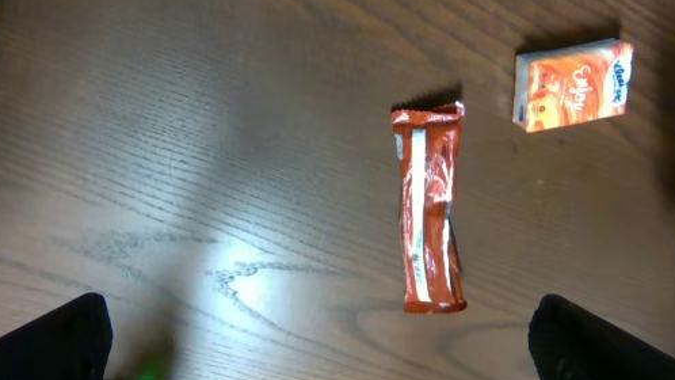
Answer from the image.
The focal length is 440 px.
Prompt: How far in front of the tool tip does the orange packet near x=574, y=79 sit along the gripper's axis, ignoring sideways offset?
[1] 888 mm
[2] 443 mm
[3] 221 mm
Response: 3

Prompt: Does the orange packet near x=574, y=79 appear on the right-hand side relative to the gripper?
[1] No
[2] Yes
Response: 2

